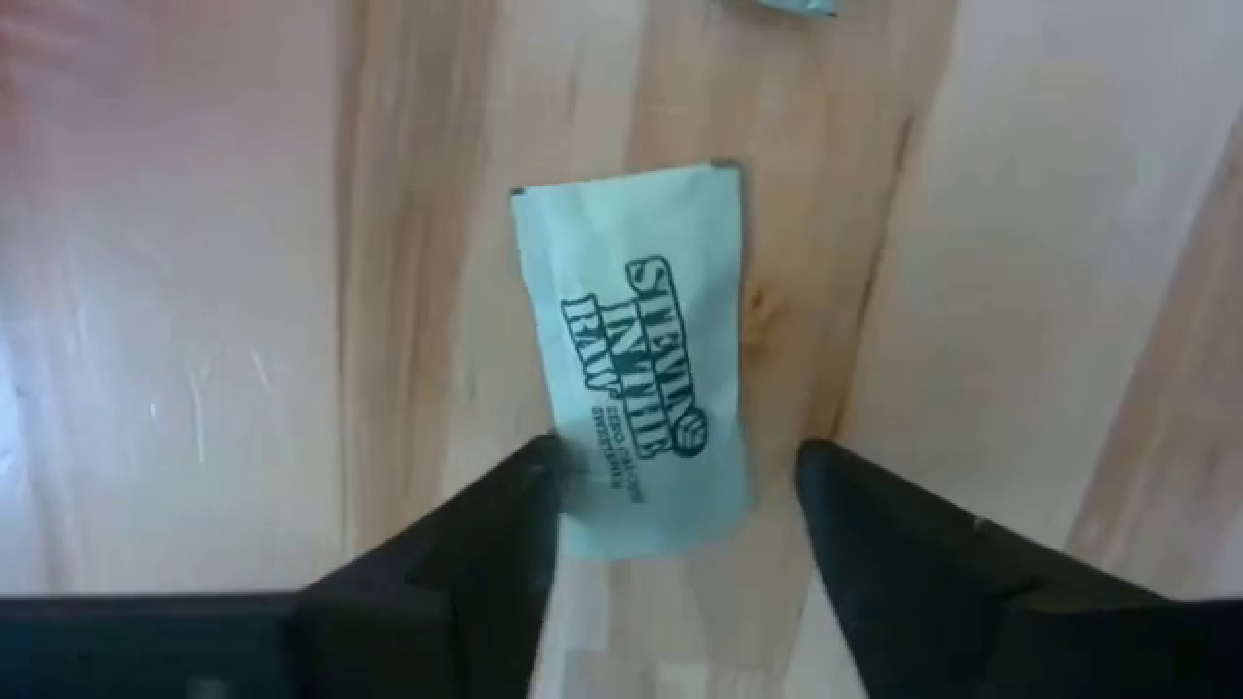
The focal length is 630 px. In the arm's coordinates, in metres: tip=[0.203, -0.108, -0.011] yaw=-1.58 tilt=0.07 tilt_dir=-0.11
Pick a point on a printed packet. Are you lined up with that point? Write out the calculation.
Printed packet: at (632, 379)
Going straight down, the gripper lands at: (684, 465)
Error right in the image ≈ -0.009 m
Error up in the image ≈ 0.019 m
Image right, in the arm's axes = (cos(yaw), sin(yaw)) = (cos(-1.58), sin(-1.58)) = (-0.009, -1.000)
Image up, in the arm's axes = (-sin(yaw), cos(yaw)) = (1.000, -0.009)
Move = error right × image right + error up × image up = -0.009 × (-0.009, -1.000) + 0.019 × (1.000, -0.009) = (0.019, 0.009) m
New position = tip + move = (0.203, -0.108) + (0.019, 0.009) = (0.222, -0.099) m
Distance to move = √(0.019² + 0.009²) = 0.021 m
Lined up (within 0.02 m)? 0.021 ≥ 0.02, so no
